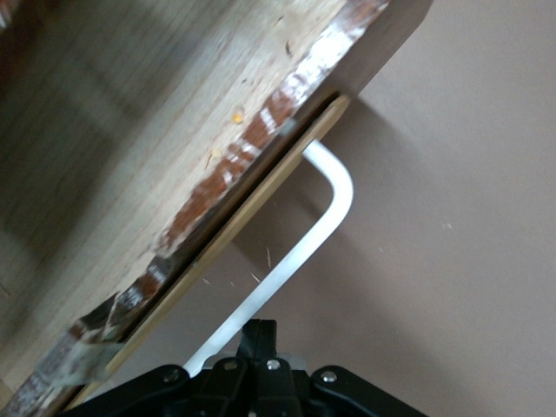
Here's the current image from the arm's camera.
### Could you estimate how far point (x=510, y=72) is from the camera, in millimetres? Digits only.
254

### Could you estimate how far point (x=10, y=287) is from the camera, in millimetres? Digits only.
235

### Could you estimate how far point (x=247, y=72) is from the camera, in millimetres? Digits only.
193

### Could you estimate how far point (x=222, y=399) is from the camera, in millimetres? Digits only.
93

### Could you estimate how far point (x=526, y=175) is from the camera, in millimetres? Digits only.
256

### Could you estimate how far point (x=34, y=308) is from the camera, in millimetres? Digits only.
233

